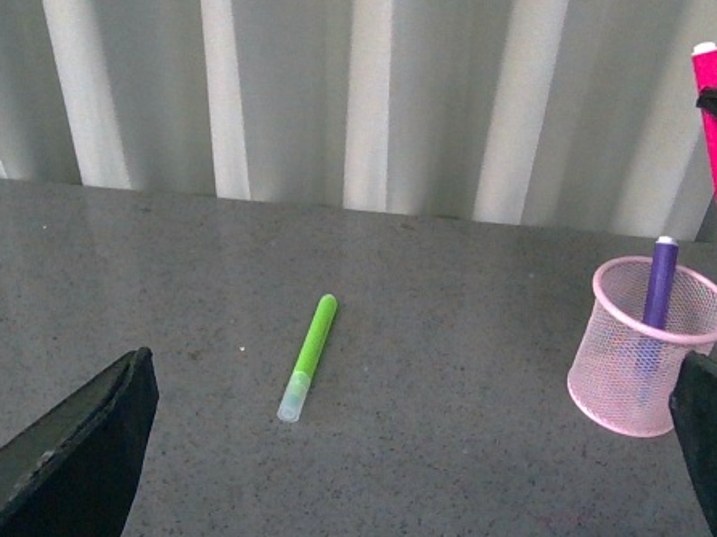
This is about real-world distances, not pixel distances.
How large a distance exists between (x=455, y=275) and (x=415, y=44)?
0.725 ft

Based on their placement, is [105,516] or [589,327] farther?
[589,327]

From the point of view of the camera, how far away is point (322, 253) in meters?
0.64

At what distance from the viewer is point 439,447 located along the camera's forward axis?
1.447 ft

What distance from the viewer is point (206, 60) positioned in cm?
62.1

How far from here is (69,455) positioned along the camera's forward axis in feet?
0.24

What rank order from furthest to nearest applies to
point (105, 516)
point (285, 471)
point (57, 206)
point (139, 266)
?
point (57, 206)
point (139, 266)
point (285, 471)
point (105, 516)

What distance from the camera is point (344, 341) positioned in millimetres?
528

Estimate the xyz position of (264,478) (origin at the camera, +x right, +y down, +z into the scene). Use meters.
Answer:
(-0.060, 0.133, 0.413)

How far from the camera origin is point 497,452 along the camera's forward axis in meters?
0.44

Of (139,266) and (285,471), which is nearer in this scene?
(285,471)

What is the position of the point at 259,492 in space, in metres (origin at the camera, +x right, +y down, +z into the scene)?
(-0.062, 0.139, 0.404)

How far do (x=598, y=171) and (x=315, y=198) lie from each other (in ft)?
1.04

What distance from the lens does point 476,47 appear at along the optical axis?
0.62m

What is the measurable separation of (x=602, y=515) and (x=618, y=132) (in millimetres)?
419

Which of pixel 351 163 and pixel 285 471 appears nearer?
pixel 285 471

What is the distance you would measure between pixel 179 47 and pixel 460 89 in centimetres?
29.1

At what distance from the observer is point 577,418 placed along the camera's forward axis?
471 millimetres

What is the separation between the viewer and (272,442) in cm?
43.7

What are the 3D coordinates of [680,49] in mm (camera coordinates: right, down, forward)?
(304, -207, 597)

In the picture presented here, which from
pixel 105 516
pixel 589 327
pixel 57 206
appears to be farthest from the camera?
pixel 57 206

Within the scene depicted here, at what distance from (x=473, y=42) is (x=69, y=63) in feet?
1.32

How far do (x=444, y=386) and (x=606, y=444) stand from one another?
0.12 meters
